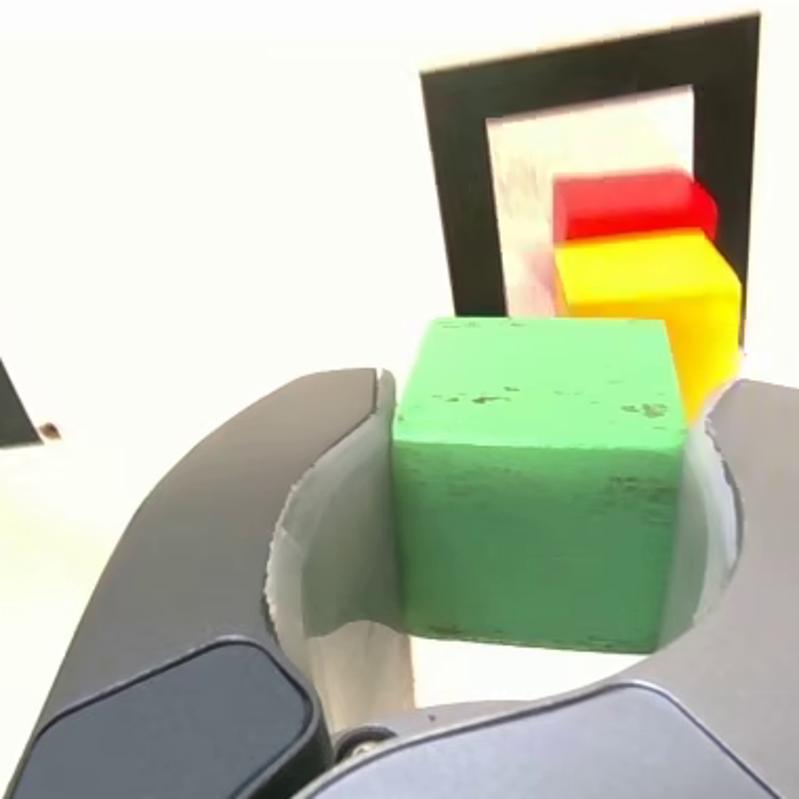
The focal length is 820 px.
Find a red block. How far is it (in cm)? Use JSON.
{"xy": [661, 200], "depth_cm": 22.1}
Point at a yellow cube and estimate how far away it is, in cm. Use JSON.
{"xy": [669, 276], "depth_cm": 19.9}
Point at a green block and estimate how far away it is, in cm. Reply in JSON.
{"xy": [501, 543], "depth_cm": 10.8}
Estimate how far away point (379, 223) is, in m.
0.26
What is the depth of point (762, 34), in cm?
22.0
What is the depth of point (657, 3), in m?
0.22
